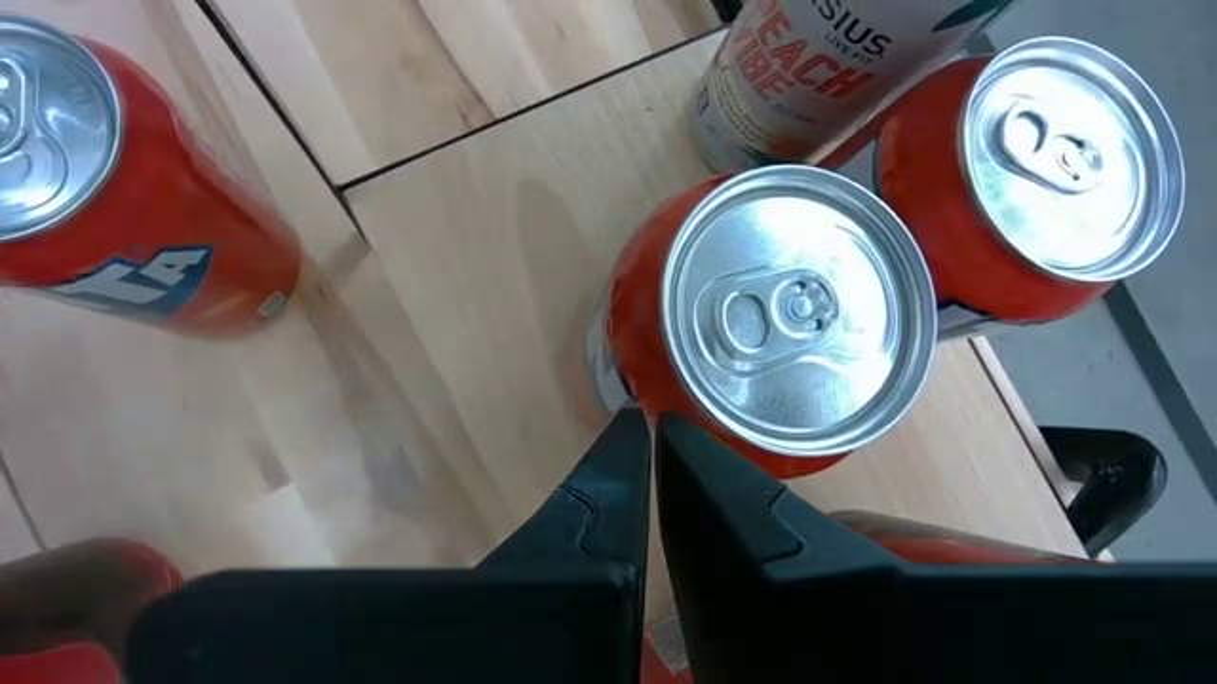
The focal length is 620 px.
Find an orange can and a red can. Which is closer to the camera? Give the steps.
Orange can: at (763, 325), depth ≈ 11.2 cm
Red can: at (137, 236), depth ≈ 15.1 cm
Depths: 11.2 < 15.1
Closer to the camera: orange can
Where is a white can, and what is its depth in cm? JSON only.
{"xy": [818, 57], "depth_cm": 16.5}
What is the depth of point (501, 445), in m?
0.219
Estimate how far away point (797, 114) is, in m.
0.189
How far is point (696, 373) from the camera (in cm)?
10.8
